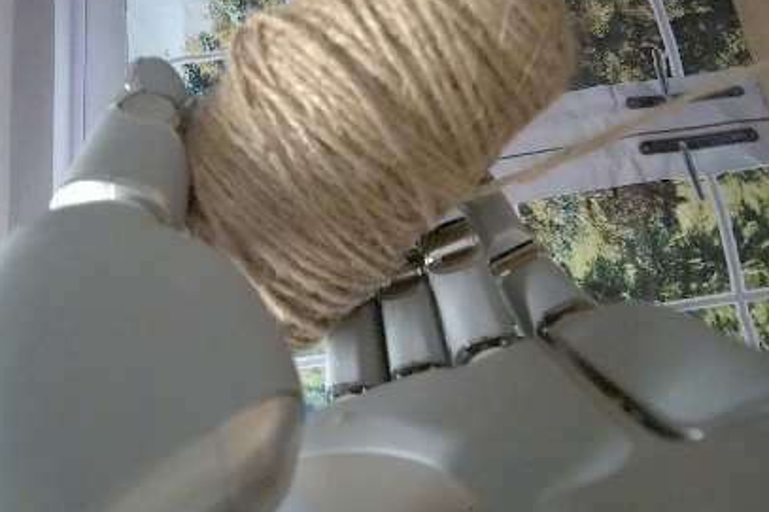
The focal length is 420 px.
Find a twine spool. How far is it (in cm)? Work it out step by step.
Position in the image: (386, 80)
Opposite edges: (268, 14), (470, 193)
Apparent span = sqrt((470 - 268)^2 + (193 - 14)^2) = 270 px
Physical span ≈ 5.7 cm
Distance = focal length * physical span / apparent span = 420 * 5.7 / 270 = 8.9 cm
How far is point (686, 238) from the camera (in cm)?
41.4
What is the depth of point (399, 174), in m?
0.09
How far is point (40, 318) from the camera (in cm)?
4.9
